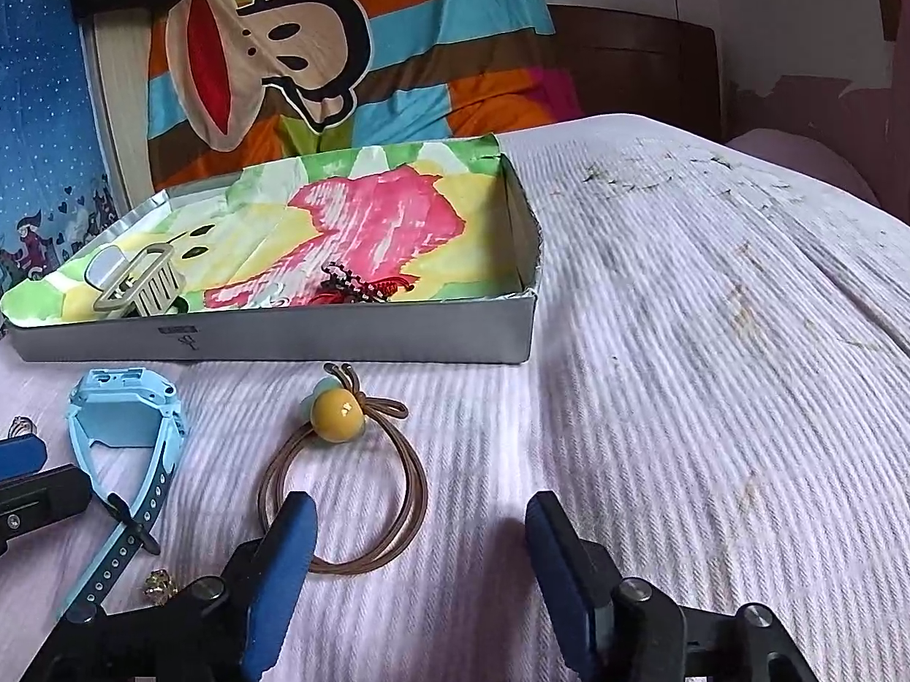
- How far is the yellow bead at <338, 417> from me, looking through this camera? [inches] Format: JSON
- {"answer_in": 5.7}
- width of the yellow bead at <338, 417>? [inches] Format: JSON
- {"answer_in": 0.7}
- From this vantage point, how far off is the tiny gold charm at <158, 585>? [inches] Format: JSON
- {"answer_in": 4.9}
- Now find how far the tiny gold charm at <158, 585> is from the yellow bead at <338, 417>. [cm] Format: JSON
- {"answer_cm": 8.7}
